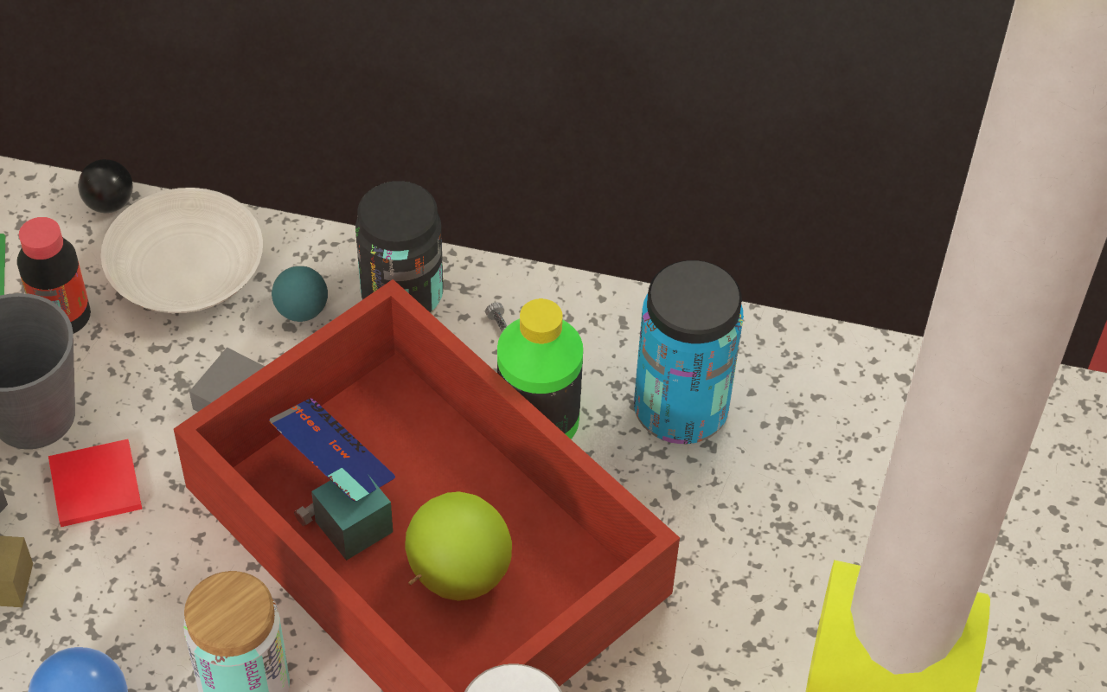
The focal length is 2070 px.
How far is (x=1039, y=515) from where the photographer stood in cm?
150.4

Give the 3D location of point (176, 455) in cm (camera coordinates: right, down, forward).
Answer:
(-27.6, 8.0, 151.8)

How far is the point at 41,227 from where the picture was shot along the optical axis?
1.518 meters

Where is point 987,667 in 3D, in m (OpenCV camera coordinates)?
(0.300, 0.222, 1.428)

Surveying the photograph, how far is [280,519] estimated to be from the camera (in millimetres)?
1399

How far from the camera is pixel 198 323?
1.591m

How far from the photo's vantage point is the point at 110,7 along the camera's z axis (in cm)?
187.3

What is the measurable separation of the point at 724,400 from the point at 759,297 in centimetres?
49.1

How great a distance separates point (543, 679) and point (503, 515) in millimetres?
230

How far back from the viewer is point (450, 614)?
1440 mm

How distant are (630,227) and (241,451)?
22.33 inches

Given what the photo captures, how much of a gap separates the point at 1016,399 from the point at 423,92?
3.257 ft

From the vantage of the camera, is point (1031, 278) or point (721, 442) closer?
point (1031, 278)

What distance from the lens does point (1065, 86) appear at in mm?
807

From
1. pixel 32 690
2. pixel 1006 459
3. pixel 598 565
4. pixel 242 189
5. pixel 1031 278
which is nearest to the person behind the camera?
pixel 1031 278

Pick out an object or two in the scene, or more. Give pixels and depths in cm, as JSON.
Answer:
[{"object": "bottle", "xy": [53, 269], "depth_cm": 152.3}, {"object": "card", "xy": [332, 449], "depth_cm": 146.1}]

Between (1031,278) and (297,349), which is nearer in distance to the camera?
(1031,278)

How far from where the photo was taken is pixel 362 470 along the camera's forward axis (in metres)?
1.460
